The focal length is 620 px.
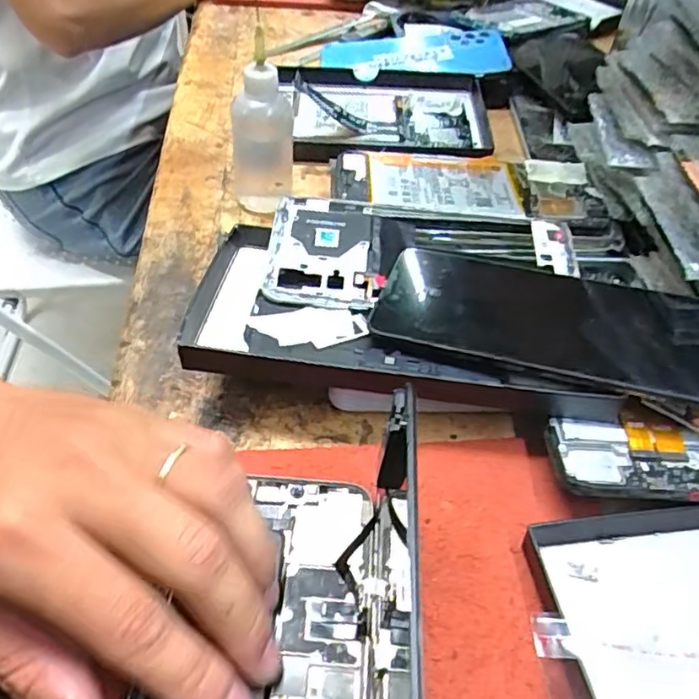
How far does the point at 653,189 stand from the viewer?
12.98 inches

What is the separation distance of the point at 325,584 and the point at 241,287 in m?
0.200

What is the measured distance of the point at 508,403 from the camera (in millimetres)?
264

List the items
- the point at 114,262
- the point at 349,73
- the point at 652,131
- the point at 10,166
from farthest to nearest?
1. the point at 114,262
2. the point at 10,166
3. the point at 349,73
4. the point at 652,131

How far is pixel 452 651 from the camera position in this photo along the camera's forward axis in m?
0.220

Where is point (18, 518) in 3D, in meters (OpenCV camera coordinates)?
(-0.094, 0.048, 0.176)

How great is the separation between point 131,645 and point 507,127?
0.435 meters

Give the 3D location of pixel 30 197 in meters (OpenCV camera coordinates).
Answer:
(-0.372, -0.178, 0.722)

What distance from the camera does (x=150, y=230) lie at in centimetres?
38.1

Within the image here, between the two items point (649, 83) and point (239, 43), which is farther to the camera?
point (239, 43)

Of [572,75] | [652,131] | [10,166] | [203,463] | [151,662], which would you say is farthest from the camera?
[10,166]

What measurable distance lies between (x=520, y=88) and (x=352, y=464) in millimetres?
368

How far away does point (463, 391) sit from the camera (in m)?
0.261

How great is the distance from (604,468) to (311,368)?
126 millimetres

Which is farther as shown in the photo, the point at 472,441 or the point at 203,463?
the point at 472,441

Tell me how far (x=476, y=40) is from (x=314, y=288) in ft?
1.129

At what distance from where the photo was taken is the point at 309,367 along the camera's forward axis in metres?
0.262

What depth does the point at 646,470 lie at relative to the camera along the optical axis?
0.808 ft

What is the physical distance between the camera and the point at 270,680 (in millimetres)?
201

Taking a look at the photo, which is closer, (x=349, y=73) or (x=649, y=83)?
(x=649, y=83)

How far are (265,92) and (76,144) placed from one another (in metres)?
0.446

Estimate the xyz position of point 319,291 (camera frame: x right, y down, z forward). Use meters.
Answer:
(-0.015, -0.029, 0.310)

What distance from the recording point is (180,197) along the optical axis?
15.94 inches
